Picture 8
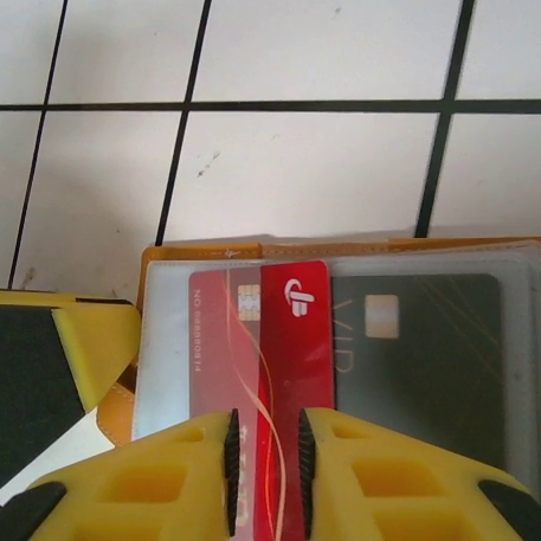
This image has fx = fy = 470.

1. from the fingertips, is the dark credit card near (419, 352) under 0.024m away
No
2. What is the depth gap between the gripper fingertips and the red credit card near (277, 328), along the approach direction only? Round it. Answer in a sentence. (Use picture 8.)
Along where the gripper points, the separation between its tips and the red credit card near (277, 328) is 0.05m.
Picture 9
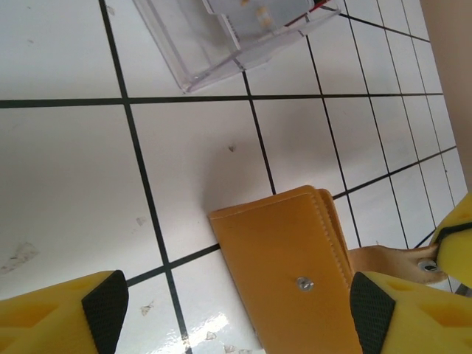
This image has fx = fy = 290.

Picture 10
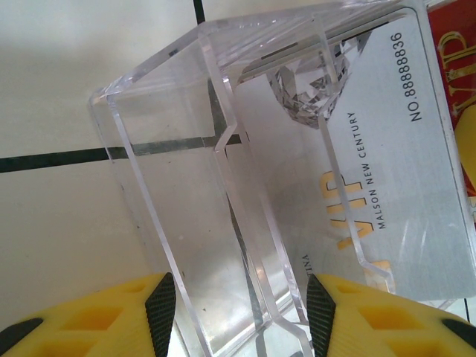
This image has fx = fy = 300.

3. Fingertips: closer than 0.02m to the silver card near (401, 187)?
No
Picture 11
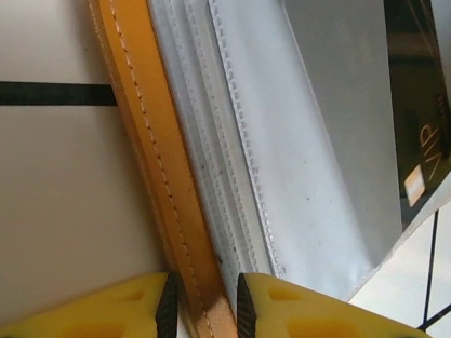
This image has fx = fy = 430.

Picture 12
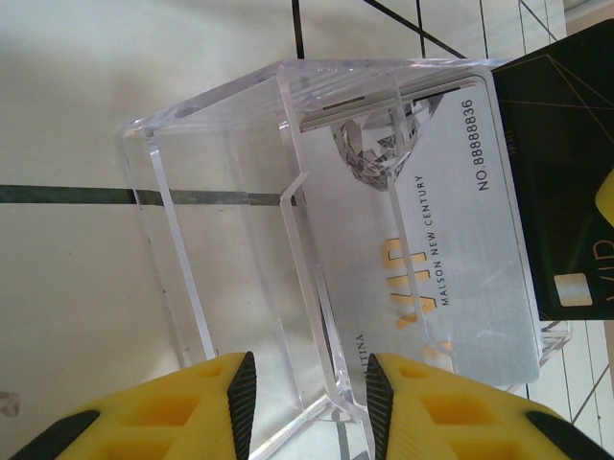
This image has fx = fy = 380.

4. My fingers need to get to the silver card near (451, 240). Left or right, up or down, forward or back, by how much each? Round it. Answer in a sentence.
In the tool frame, the silver card near (451, 240) is offset from the fingertips by 0.04m right, 0.02m up and 0.03m forward.
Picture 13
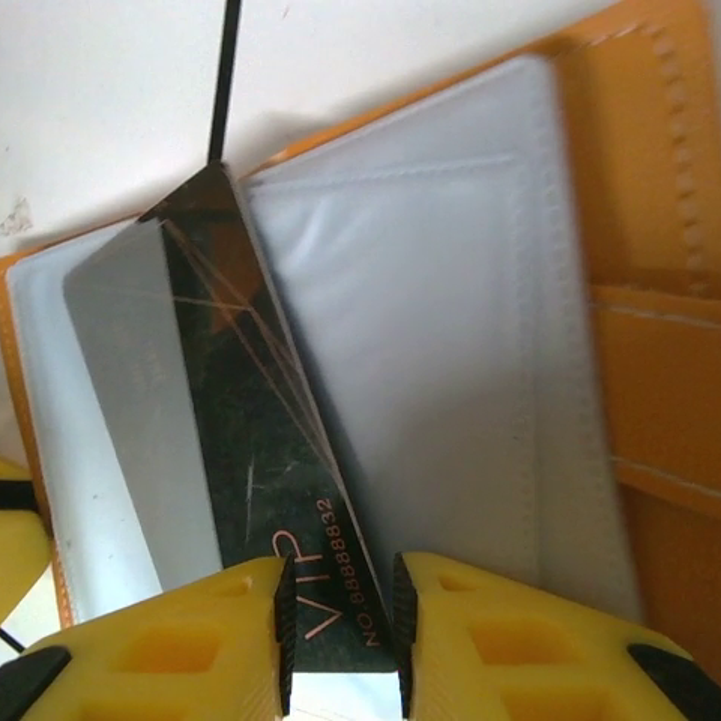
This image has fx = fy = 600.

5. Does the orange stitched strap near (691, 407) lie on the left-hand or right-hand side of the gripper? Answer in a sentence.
For alignment with the orange stitched strap near (691, 407), the direction of travel is right.
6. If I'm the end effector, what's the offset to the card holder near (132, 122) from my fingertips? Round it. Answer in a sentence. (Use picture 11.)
My fingers reach the card holder near (132, 122) once I move 0.01m left, 0.04m up and 0.00m forward.
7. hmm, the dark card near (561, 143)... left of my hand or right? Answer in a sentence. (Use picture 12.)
To grasp the dark card near (561, 143), the jaws have to slide right.
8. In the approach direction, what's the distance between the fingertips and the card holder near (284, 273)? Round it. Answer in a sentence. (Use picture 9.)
Counting only the direction the gripper points, the card holder near (284, 273) is ahead of the jaw tips by 0.06m.
